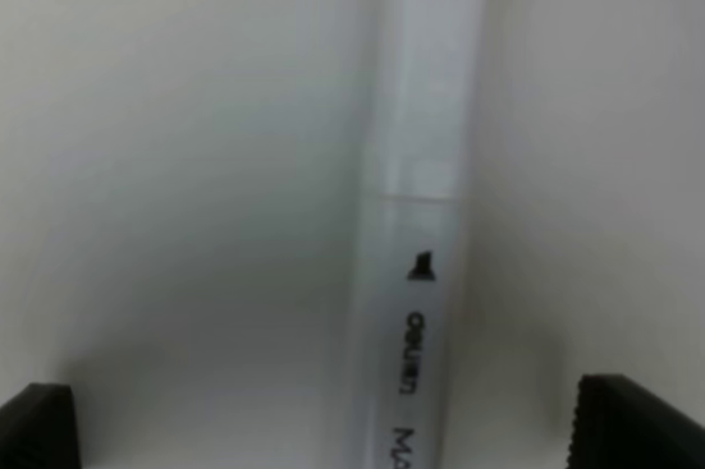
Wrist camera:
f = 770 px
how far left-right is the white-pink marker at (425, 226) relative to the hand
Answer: right by 1.3 centimetres
